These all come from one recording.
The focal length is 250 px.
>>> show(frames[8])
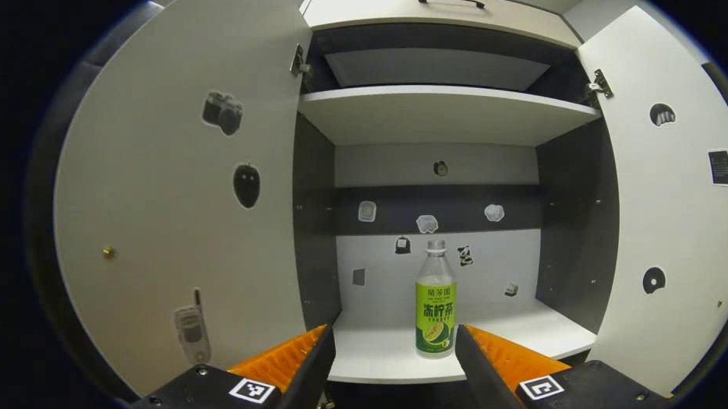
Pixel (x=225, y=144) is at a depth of 16.8 cm.
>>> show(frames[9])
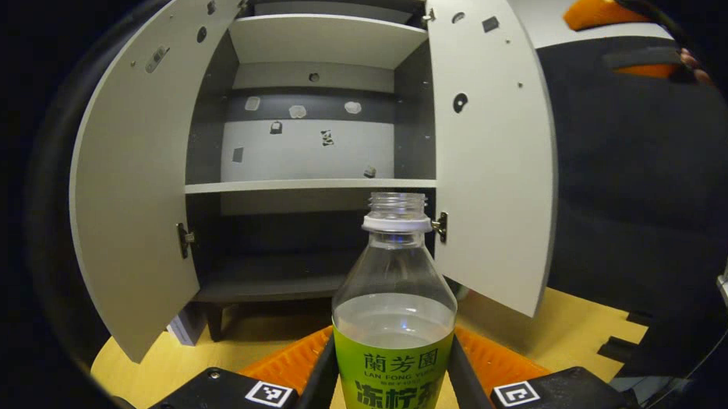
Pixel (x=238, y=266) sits 49.6 cm from the camera.
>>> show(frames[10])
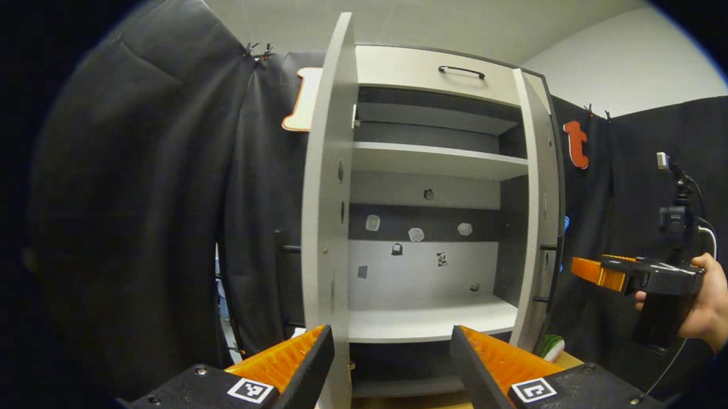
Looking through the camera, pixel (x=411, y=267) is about 70.6 cm away.
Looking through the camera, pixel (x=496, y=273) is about 69.9 cm away.
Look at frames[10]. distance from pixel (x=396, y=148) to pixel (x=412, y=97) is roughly 17.3 cm
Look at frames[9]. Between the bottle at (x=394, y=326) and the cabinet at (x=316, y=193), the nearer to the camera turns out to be the bottle.
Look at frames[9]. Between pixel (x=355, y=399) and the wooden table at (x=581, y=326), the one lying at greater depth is the wooden table at (x=581, y=326).
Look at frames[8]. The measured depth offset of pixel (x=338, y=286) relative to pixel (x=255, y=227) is 31.0 cm.
